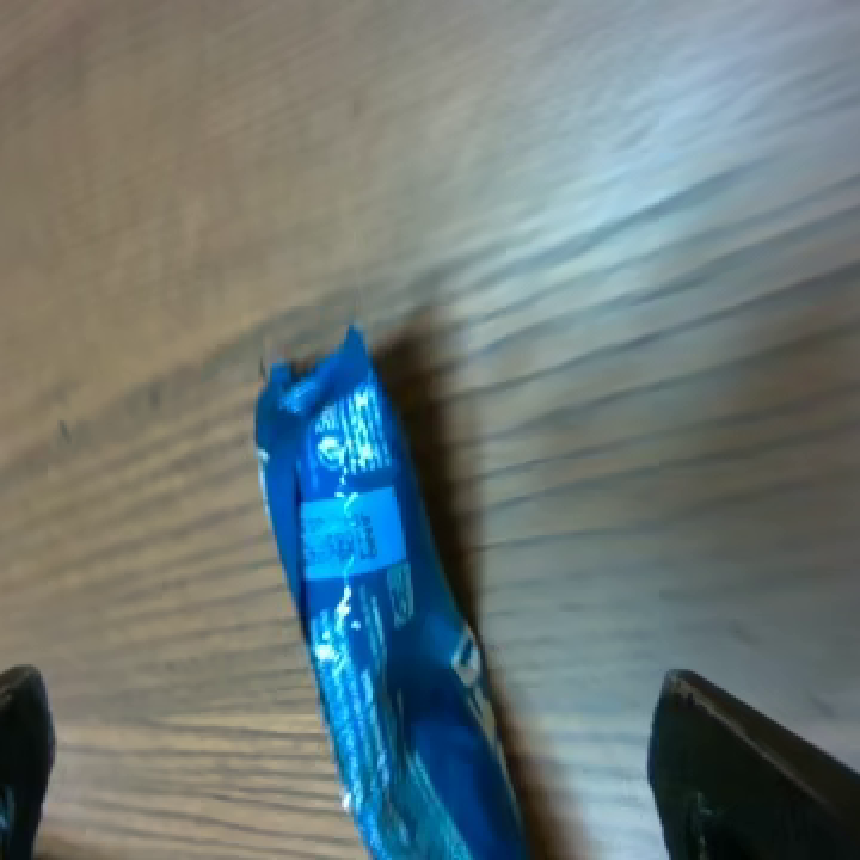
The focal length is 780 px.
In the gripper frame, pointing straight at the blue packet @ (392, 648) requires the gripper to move down.
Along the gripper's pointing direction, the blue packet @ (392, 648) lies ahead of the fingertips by 6.7 cm.
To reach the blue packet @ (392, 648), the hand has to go right.
